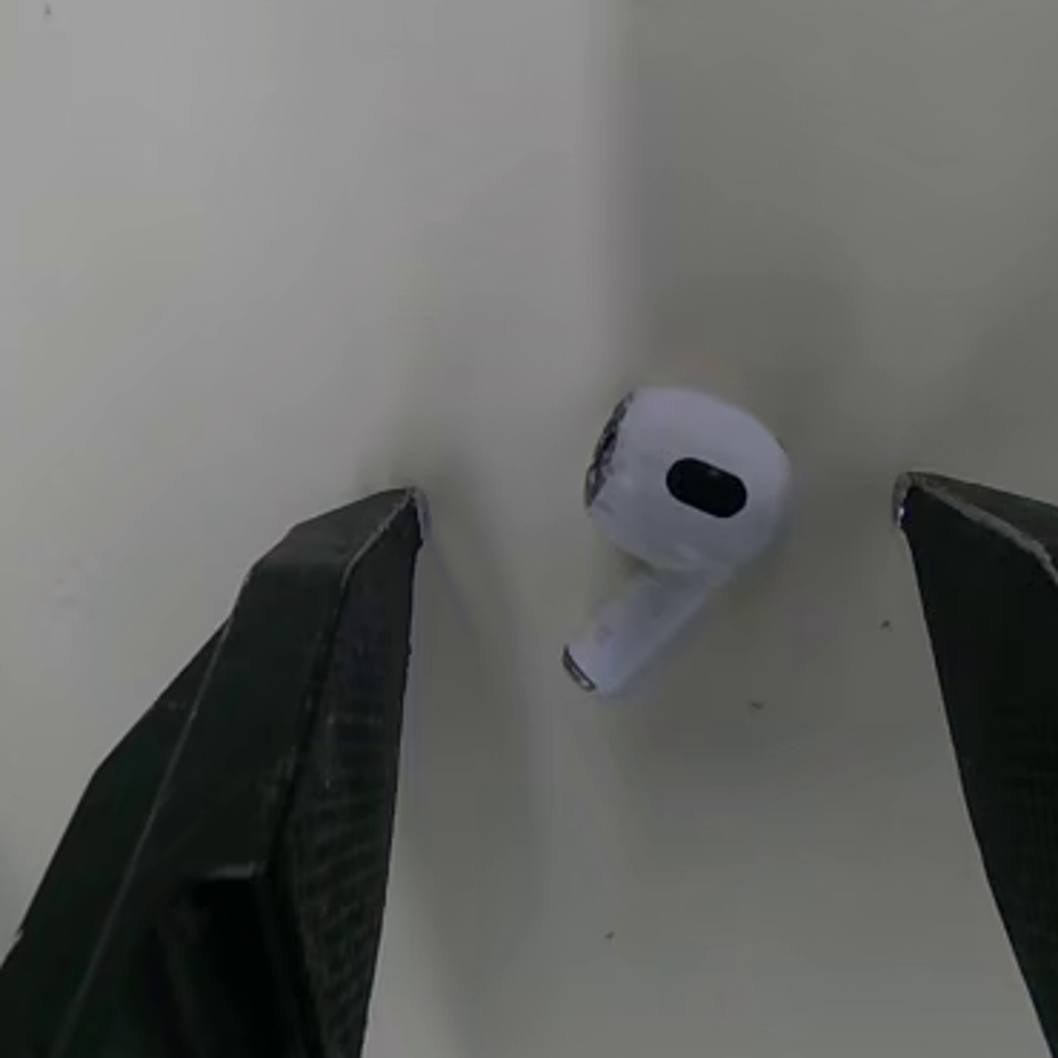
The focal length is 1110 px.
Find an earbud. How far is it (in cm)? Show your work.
Location: (687, 487)
Edge pixels: (667, 646), (698, 394)
Size in the image = sqrt((698 - 667)**2 + (646 - 394)**2) = 254 px
Real size ~ 2.4 cm
Distance = focal length * real size / size in the image = 1110 * 2.4 / 254 = 10.5 cm
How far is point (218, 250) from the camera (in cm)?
9.7
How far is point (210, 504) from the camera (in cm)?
10.5
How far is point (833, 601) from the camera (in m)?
0.102
